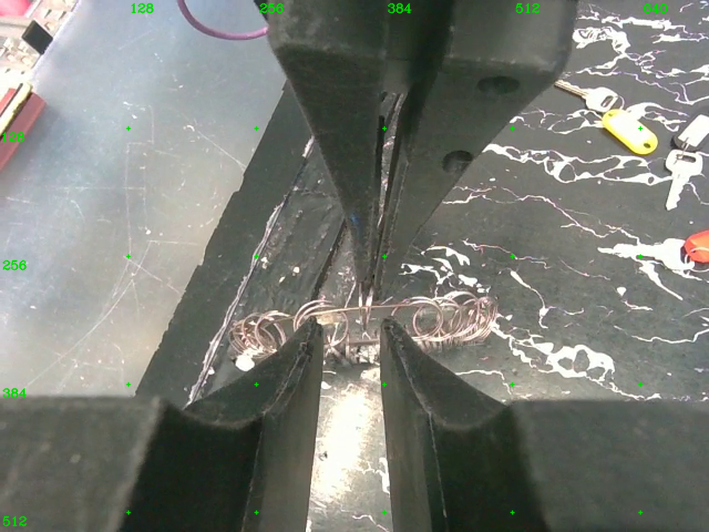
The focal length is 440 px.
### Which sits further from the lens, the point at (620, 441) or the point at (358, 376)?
The point at (358, 376).

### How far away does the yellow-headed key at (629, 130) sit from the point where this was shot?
356 millimetres.

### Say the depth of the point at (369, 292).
173 millimetres.

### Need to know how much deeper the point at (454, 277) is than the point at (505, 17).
279 millimetres.

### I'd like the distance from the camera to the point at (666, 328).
305 millimetres.

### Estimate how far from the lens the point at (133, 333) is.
401 millimetres.

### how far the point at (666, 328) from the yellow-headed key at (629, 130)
165 millimetres.

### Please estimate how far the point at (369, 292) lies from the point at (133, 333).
314 millimetres.

